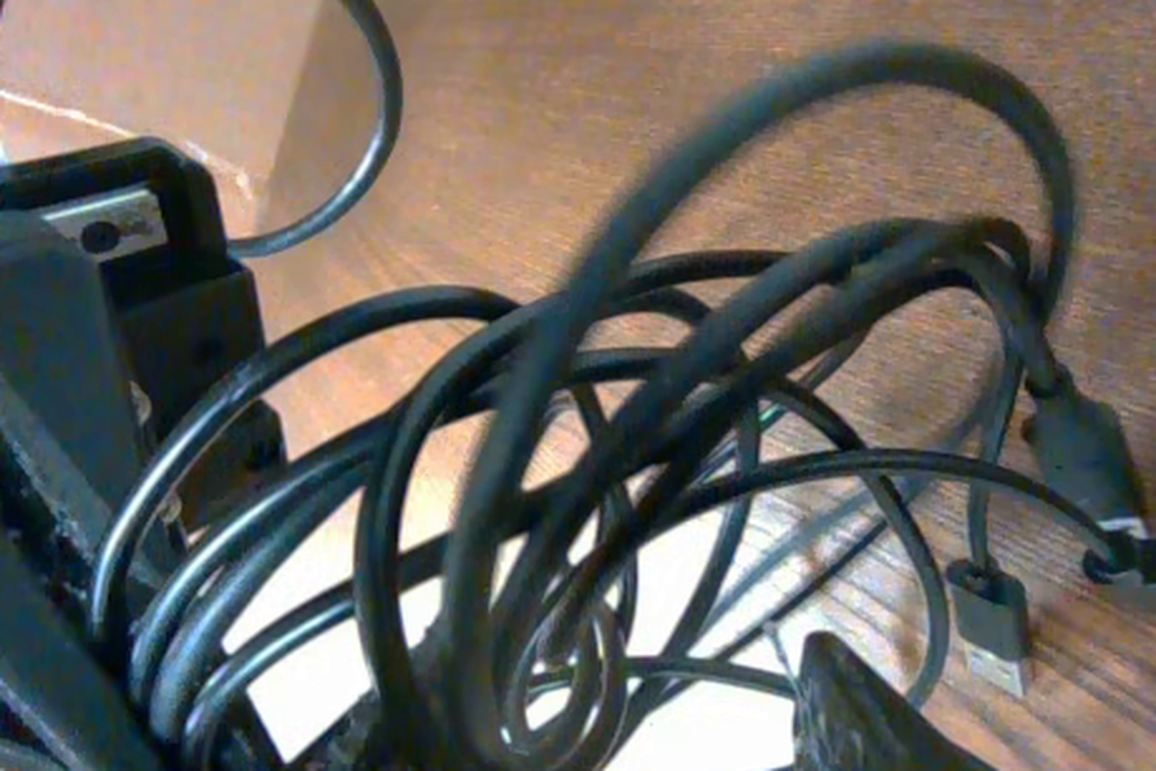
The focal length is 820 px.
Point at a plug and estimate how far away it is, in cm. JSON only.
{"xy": [988, 593], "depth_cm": 15.6}
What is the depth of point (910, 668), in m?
0.178
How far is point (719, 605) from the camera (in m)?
0.224
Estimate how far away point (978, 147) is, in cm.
19.1
